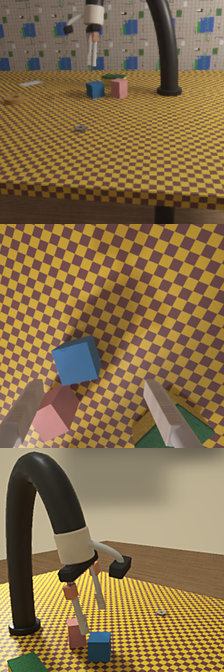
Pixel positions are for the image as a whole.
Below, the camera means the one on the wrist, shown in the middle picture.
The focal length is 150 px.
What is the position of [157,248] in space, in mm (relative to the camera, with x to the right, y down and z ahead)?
(59, -117, 204)

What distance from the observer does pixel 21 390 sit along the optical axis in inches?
9.68

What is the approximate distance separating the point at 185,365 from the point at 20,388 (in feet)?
0.906

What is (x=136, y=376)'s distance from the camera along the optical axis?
0.237 m

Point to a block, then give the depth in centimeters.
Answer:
(56, 412), 18.3 centimeters

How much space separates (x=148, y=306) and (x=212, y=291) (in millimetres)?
82

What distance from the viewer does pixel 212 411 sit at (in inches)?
9.66

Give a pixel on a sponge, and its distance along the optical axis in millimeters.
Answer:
(154, 440), 215 millimeters

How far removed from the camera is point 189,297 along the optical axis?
8.48 inches

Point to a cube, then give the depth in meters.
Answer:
(77,360), 0.182 meters

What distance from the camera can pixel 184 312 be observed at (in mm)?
219

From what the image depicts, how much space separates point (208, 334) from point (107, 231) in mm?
199

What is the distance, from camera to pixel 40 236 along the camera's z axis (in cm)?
20.0

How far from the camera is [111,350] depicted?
0.755 feet

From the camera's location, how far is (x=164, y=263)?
0.207m

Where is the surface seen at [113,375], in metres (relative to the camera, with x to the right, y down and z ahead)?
(0.001, 0.062, 0.237)
